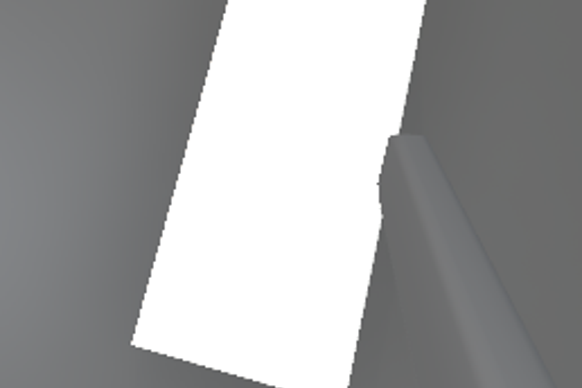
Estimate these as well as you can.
(1) How far do the arm's fingertips sit from the block seen at (296, 127), in millimetres? Use a full sentence.
Solution: The distance from the fingertips to the block seen at (296, 127) is 81 millimeters.
(2) Which way to pixel (7, 89) from the tool tip, left or right? Use a full sentence.
Solution: Pixel (7, 89) lies to the gripper's left.
(3) Tell me the along-axis distance from the gripper's tips to pixel (7, 89). (in millimetres) Use a full sentence.
Solution: Along the tool axis, pixel (7, 89) sits beyond the tool tip by 99 millimeters.
